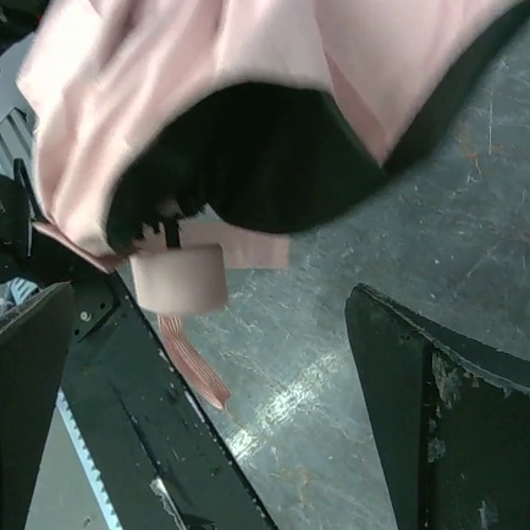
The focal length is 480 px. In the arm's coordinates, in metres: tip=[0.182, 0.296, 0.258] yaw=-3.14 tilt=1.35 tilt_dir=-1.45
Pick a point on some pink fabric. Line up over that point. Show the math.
Pink fabric: at (202, 11)
Where the gripper would land: (374, 387)
Offset right in the picture ≈ 0.027 m (measured in the arm's xy plane; from this camera angle, the point appears left of the landing spot)
Offset up in the picture ≈ 0.057 m
Picture right, in the arm's axes = (cos(yaw), sin(yaw)) = (cos(-3.14), sin(-3.14)) = (-1.000, -0.002)
Picture up, in the arm's axes = (-sin(yaw), cos(yaw)) = (0.002, -1.000)
Move = offset right × picture right + offset up × picture up = 0.027 × (-1.000, -0.002) + 0.057 × (0.002, -1.000) = (-0.027, -0.057) m
New position = tip + move = (0.182, 0.296) + (-0.027, -0.057) = (0.155, 0.239) m
Length of the move = √((-0.027)² + (-0.057)²) = 0.063 m
Lined up before the move (within 0.02 m)? 0.063 ≥ 0.02, so no
